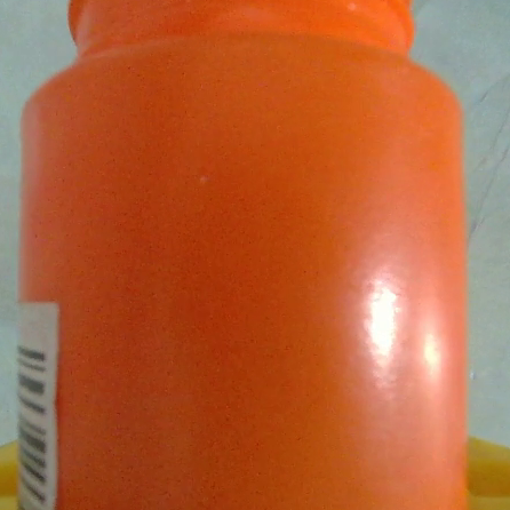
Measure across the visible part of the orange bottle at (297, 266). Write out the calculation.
True size ≈ 5.5 cm
Opposite edges: (22, 266), (463, 266)
Size in the image = 463 − 22 = 441 px
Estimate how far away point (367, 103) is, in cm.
4.9
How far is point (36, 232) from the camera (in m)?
0.054
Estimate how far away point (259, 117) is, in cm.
4.7
